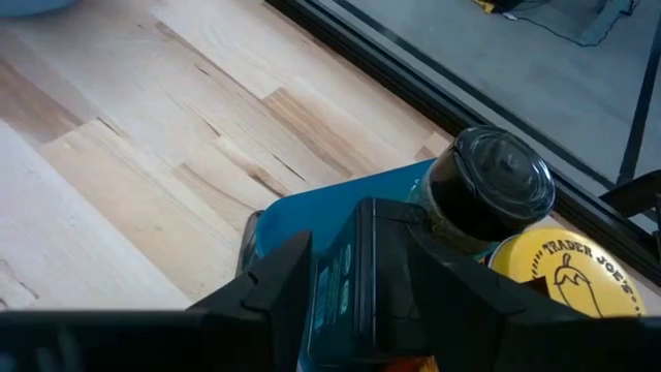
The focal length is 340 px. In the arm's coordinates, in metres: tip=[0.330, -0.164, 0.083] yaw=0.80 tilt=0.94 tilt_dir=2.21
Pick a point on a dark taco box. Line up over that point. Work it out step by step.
Dark taco box: pixel (360, 274)
Going straight down, the gripper lands at: (347, 266)
Gap right in the picture: about 0.003 m
Gap up in the picture: about -0.004 m
Picture right, in the arm's axes = (cos(yaw), sin(yaw)) = (cos(0.80), sin(0.80)) = (0.697, 0.717)
Picture up, in the arm's axes = (-sin(yaw), cos(yaw)) = (-0.717, 0.697)
Move = gap right * picture right + gap up * picture up = 0.003 * (0.697, 0.717) + (-0.004) * (-0.717, 0.697) = (0.005, -0.001) m
New position = tip + move = (0.330, -0.164) + (0.005, -0.001) = (0.335, -0.165) m
Length of the move = sqrt(0.005^2 + (-0.001)^2) = 0.005 m
Already lined up (within 0.02 m)? 0.005 < 0.02, so yes
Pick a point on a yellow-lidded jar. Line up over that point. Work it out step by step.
Yellow-lidded jar: pixel (563, 274)
Going straight down, the gripper lands at: (347, 266)
Gap right in the picture: about 0.061 m
Gap up in the picture: about -0.009 m
Picture right, in the arm's axes = (cos(yaw), sin(yaw)) = (cos(0.80), sin(0.80)) = (0.697, 0.717)
Picture up, in the arm's axes = (-sin(yaw), cos(yaw)) = (-0.717, 0.697)
Move = gap right * picture right + gap up * picture up = 0.061 * (0.697, 0.717) + (-0.009) * (-0.717, 0.697) = (0.049, 0.037) m
New position = tip + move = (0.330, -0.164) + (0.049, 0.037) = (0.379, -0.127) m
Length of the move = sqrt(0.049^2 + 0.037^2) = 0.061 m
Already lined up (within 0.02 m)? 0.061 >= 0.02, so no
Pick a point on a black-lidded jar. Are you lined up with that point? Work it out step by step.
Black-lidded jar: pixel (491, 181)
Going straight down, the gripper lands at: (347, 266)
Gap right in the picture: about 0.048 m
Gap up in the picture: about 0.025 m
Picture right, in the arm's axes = (cos(yaw), sin(yaw)) = (cos(0.80), sin(0.80)) = (0.697, 0.717)
Picture up, in the arm's axes = (-sin(yaw), cos(yaw)) = (-0.717, 0.697)
Move = gap right * picture right + gap up * picture up = 0.048 * (0.697, 0.717) + 0.025 * (-0.717, 0.697) = (0.016, 0.052) m
New position = tip + move = (0.330, -0.164) + (0.016, 0.052) = (0.346, -0.112) m
Length of the move = sqrt(0.016^2 + 0.052^2) = 0.054 m
Lined up (within 0.02 m)? 0.054 >= 0.02, so no
